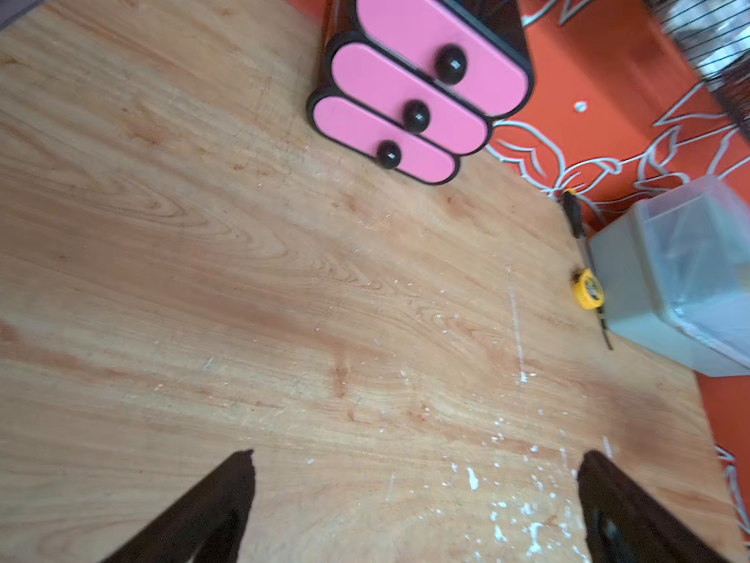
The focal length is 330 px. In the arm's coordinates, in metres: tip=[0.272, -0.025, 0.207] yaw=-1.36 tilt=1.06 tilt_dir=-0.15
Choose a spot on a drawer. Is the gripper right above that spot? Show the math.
Drawer: pixel (341, 119)
Where the gripper would land: (272, 466)
Offset right in the image ≈ 0.002 m
Offset up in the image ≈ 0.311 m
Image right, in the arm's axes = (cos(yaw), sin(yaw)) = (cos(-1.36), sin(-1.36)) = (0.209, -0.978)
Image up, in the arm's axes = (-sin(yaw), cos(yaw)) = (0.978, 0.209)
Move = offset right × image right + offset up × image up = 0.002 × (0.209, -0.978) + 0.311 × (0.978, 0.209) = (0.305, 0.063) m
Goal = tip + move = (0.272, -0.025) + (0.305, 0.063) = (0.577, 0.038) m
Distance to move = √(0.305² + 0.063²) = 0.311 m
Lined up (within 0.02 m)? 0.311 ≥ 0.02, so no
